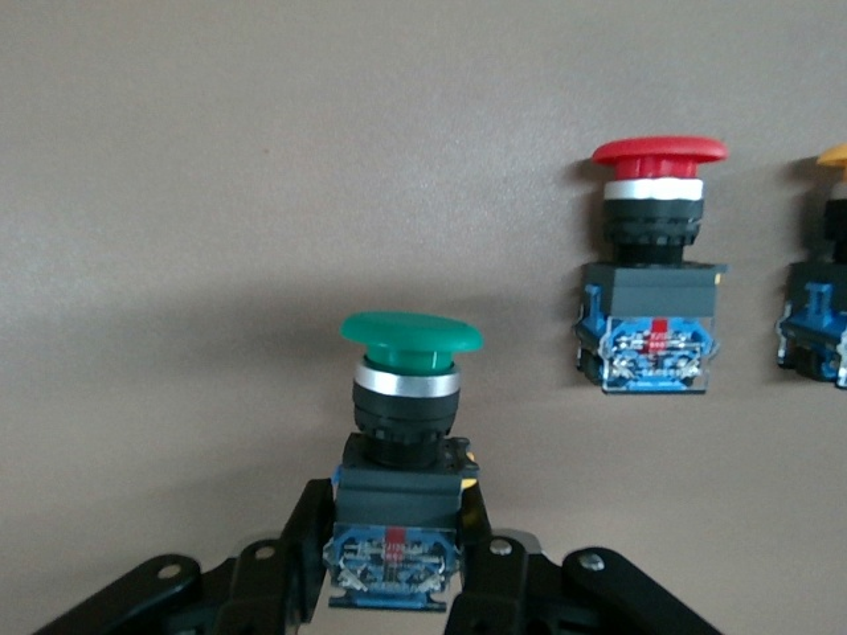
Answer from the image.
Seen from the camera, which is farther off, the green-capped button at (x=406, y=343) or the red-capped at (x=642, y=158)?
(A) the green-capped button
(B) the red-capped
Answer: B
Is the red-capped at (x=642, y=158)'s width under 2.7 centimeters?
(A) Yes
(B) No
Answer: A
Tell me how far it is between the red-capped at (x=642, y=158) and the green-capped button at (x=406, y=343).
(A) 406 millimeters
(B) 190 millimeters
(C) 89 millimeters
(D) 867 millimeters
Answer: C
